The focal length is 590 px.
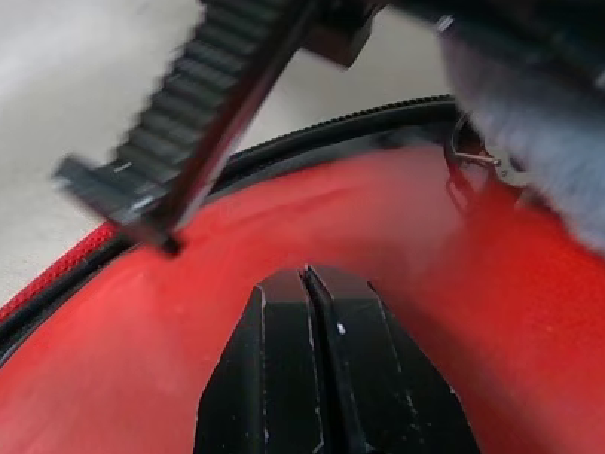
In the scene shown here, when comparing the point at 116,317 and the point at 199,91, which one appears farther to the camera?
the point at 116,317

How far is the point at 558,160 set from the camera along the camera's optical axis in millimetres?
92

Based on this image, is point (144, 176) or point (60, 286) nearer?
point (144, 176)

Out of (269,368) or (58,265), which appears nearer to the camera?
(269,368)

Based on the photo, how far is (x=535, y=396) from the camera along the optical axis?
91 millimetres

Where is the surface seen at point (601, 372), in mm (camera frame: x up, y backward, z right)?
(-21, -91, 44)

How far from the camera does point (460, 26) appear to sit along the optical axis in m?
0.074

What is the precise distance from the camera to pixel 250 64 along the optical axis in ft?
0.247

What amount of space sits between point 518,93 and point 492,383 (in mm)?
43

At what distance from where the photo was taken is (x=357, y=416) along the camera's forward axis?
2.55 inches

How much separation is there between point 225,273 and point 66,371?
35mm

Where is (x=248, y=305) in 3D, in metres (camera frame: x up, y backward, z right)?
(-0.011, -0.082, -0.008)

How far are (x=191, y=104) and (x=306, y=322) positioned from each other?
3.2 centimetres

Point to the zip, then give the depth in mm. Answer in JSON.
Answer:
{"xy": [509, 171], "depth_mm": 105}

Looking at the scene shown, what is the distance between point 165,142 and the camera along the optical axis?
0.073 meters

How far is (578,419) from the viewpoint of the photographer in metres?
0.089

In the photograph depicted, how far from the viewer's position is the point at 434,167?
113 mm

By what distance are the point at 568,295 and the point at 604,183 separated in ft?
0.060
